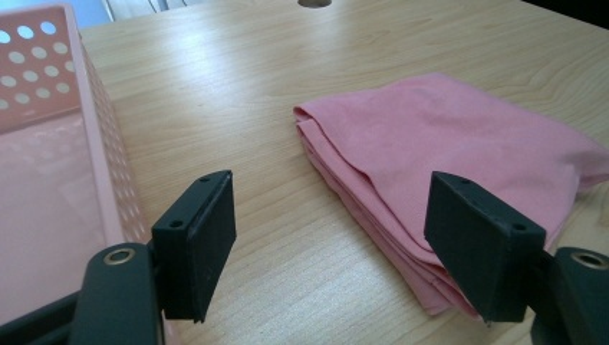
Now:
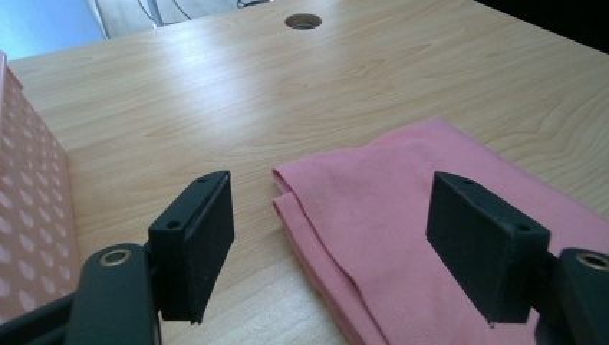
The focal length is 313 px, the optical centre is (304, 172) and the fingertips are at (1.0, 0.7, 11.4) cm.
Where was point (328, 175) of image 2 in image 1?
[343, 109]
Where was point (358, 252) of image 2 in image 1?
[369, 159]
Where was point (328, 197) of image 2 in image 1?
[343, 124]
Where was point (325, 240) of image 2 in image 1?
[342, 152]
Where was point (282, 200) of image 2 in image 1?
[304, 124]
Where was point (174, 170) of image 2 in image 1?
[206, 113]
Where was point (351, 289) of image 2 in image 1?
[365, 184]
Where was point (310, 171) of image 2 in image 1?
[328, 106]
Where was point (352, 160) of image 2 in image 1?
[363, 98]
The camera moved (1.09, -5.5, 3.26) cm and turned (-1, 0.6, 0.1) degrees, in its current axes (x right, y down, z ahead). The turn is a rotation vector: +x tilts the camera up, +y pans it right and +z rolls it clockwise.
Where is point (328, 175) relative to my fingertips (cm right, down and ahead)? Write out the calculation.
Same point in image 1: (343, 109)
Lens distortion: small
Without the rotation = (343, 109) rotated by (1, -0.6, -0.1) degrees = (340, 103)
Parallax in y = 103 - 175 = -72 px
Pixels from centre = 103 - 172 = -69 px
Depth = (focal length × move down - pixels from centre × move ahead) / parallax = (313 × (-5.5) - (-69) × 3.26) / (-72) = (-1721.5 - (-224.94)) / (-72) = -1496.56 / (-72) = 20.8 cm
Right of the camera = (x - centre x) × depth / focal length = (328 - 304) × 20.8 / 313 = 1.6 cm
Down from the camera = (y - centre y) × depth / focal length = (175 - 172) × 20.8 / 313 = 0.2 cm
From the fingertips = (right, down, depth) - fingertips = (1.6, 0.2, 20.8) - (1.0, 0.7, 11.4) = (0.6, -0.5, 9.4) cm
Between the fingers? no
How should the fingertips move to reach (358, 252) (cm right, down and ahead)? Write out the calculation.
Same point in image 1: (369, 159)
Lens distortion: small
Without the rotation = (369, 159) rotated by (1, -0.6, -0.1) degrees = (366, 153)
Parallax in y = 153 - 252 = -99 px
Pixels from centre = 153 - 172 = -19 px
Depth = (focal length × move down - pixels from centre × move ahead) / parallax = (313 × (-5.5) - (-19) × 3.26) / (-99) = (-1721.5 - (-61.94)) / (-99) = -1659.56 / (-99) = 16.8 cm
Right of the camera = (x - centre x) × depth / focal length = (358 - 304) × 16.8 / 313 = 2.9 cm
Down from the camera = (y - centre y) × depth / focal length = (252 - 172) × 16.8 / 313 = 4.3 cm
From the fingertips = (right, down, depth) - fingertips = (2.9, 4.3, 16.8) - (1.0, 0.7, 11.4) = (1.9, 3.6, 5.4) cm
Between the fingers? no
